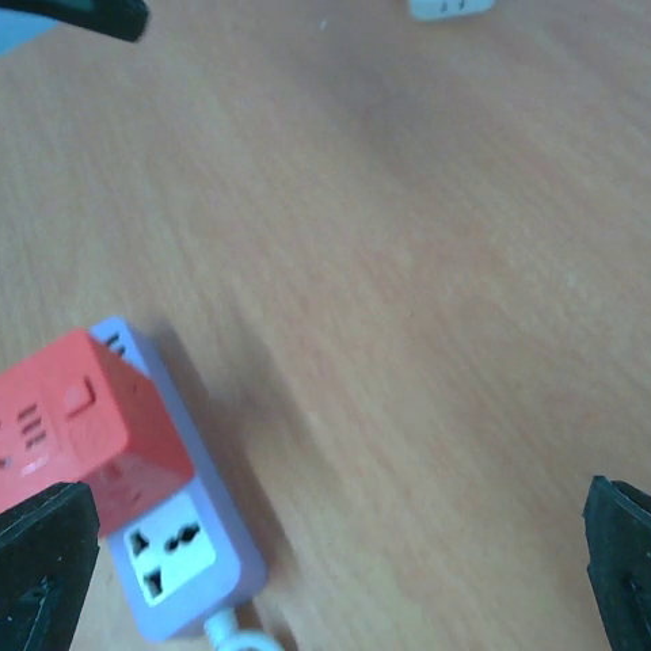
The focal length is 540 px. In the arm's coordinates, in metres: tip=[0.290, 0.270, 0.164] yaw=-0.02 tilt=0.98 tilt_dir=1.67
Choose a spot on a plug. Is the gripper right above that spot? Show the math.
Plug: at (72, 414)
Spot straight below the gripper: (403, 577)
Gap right in the picture ~ -0.110 m
Gap up in the picture ~ 0.049 m
Picture right, in the arm's axes = (cos(yaw), sin(yaw)) = (cos(-0.02), sin(-0.02)) = (1.000, -0.020)
Picture up, in the arm's axes = (-sin(yaw), cos(yaw)) = (0.020, 1.000)
Move = gap right * picture right + gap up * picture up = -0.110 * (1.000, -0.020) + 0.049 * (0.020, 1.000) = (-0.109, 0.051) m
Goal = tip + move = (0.290, 0.270) + (-0.109, 0.051) = (0.181, 0.321) m
Distance to move = sqrt((-0.109)**2 + 0.051**2) = 0.120 m
Lined up (within 0.02 m)? 0.120 >= 0.02, so no
